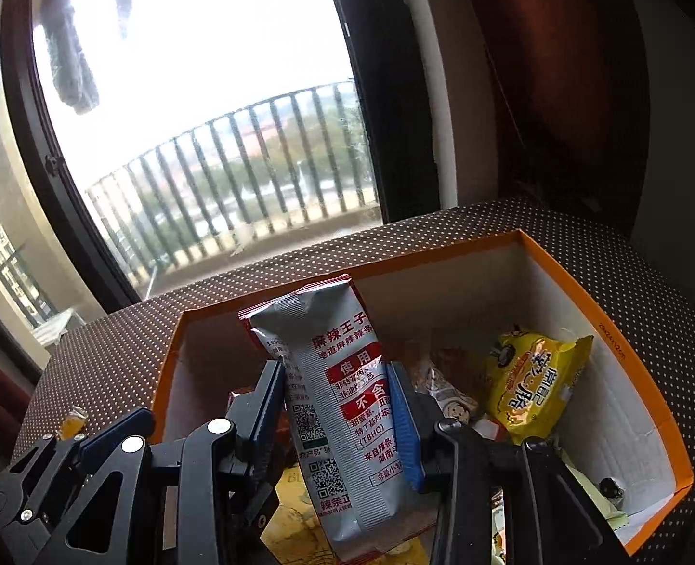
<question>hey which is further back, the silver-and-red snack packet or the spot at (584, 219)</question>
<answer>spot at (584, 219)</answer>
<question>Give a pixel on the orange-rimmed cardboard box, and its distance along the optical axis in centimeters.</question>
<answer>(557, 289), 17.1 cm</answer>
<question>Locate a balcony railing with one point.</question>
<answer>(239, 171)</answer>
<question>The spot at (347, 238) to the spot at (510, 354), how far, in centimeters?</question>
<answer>32.4</answer>
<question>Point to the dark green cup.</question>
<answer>Not in view.</answer>
